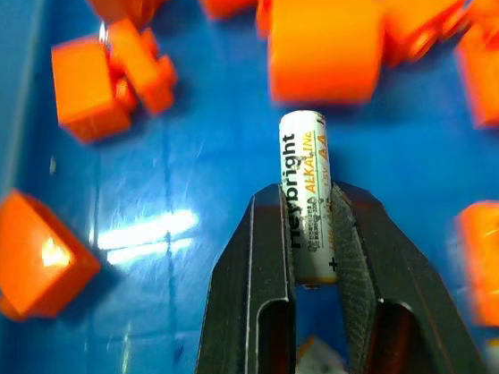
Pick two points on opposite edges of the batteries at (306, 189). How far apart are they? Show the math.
Actual size ≈ 4.8 cm
Endpoints: (300, 111), (314, 285)
Size in the image = √((314 - 300)² + (285 - 111)²) = 175 px
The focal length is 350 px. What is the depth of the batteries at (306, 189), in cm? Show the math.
Distance = focal length · actual size / size in the image = 350 · 4.8 / 175 = 9.6 cm
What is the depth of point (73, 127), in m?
0.117
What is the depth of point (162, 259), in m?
0.107
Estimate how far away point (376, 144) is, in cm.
11.7
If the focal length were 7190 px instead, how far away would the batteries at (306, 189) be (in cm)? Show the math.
Distance = focal length · actual size / size in the image = 7190 · 4.8 / 175 = 197.2 cm
